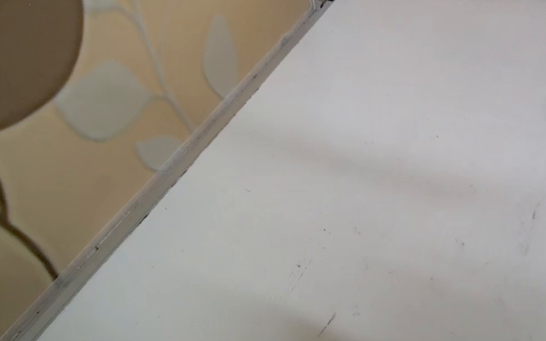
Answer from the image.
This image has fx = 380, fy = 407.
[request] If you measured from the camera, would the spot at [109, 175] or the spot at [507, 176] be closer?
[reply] spot at [507, 176]
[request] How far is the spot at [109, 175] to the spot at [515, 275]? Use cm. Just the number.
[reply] 30.0
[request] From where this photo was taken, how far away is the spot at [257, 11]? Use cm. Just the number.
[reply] 42.5
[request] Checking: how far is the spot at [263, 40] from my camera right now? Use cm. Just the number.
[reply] 44.1
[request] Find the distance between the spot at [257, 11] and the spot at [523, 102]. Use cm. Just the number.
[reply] 28.3
